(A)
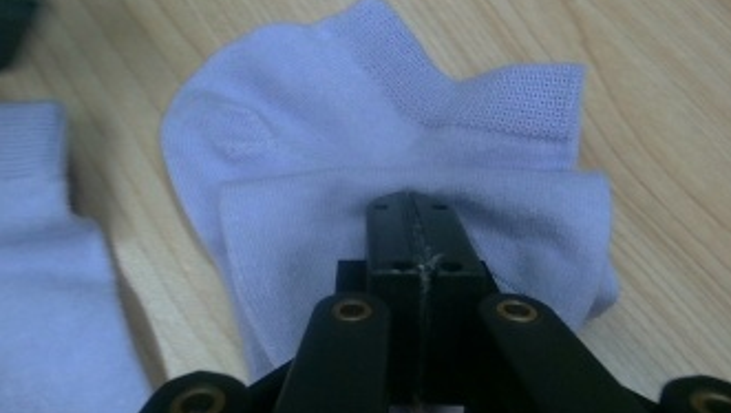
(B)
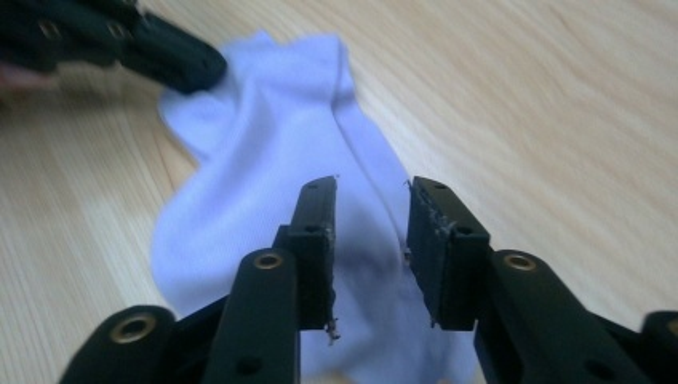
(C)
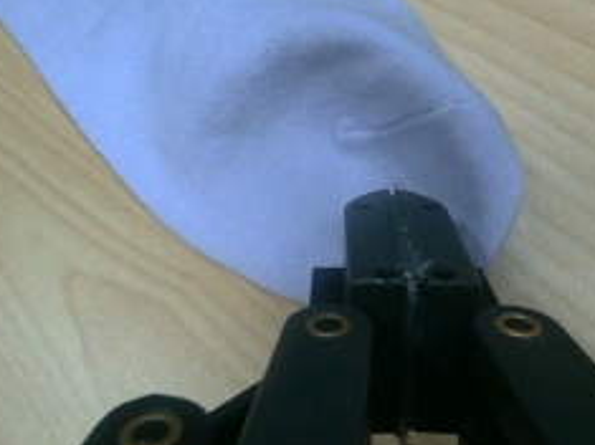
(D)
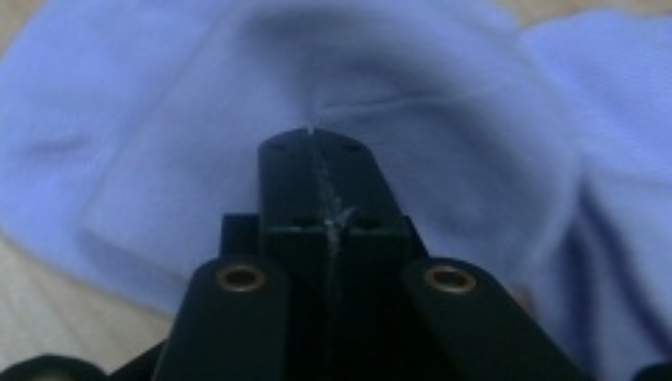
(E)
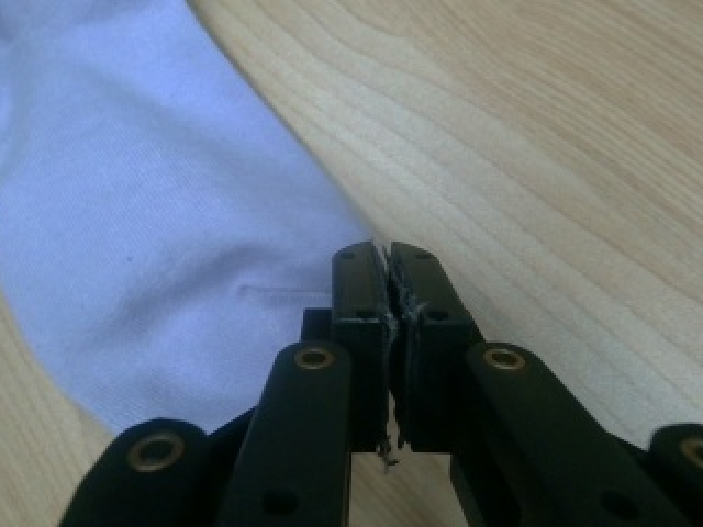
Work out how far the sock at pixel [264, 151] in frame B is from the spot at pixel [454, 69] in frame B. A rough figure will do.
Roughly 12 cm in a straight line.
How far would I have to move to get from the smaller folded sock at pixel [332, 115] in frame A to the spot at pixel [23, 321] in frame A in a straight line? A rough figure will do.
Close to 8 cm.
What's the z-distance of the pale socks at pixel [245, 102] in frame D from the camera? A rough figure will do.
It's 10 cm away.
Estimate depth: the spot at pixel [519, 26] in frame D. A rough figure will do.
Depth: 14 cm.
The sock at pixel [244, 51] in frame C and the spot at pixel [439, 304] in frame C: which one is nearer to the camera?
It looks like the spot at pixel [439, 304] in frame C is nearer.
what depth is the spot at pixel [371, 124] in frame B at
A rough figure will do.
Close to 17 cm.
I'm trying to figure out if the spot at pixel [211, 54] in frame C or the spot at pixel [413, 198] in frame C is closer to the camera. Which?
Looks like the spot at pixel [413, 198] in frame C.
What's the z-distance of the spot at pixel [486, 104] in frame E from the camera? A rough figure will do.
14 cm or so.
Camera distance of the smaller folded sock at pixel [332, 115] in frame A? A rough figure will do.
11 cm, roughly.
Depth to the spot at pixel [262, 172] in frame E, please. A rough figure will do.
It's roughly 11 cm from the lens.
